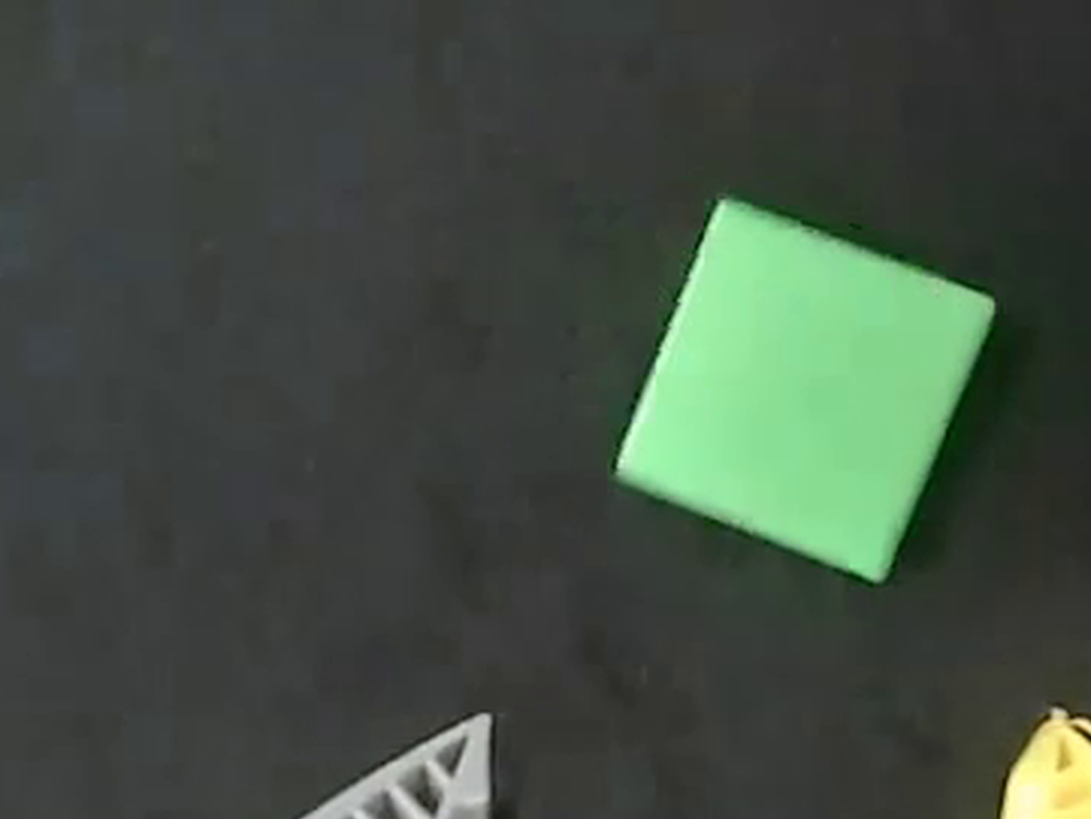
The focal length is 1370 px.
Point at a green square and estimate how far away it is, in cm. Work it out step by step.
Location: (811, 388)
Edge pixels: (748, 532), (860, 245)
Size in pixels = √((860 - 748)² + (532 - 245)²) = 308 px
Actual size ≈ 3.5 cm
Depth = focal length × actual size / size in pixels = 1370 × 3.5 / 308 = 15.6 cm
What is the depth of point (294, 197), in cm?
18.1
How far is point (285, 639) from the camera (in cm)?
18.6
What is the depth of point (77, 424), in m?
0.190
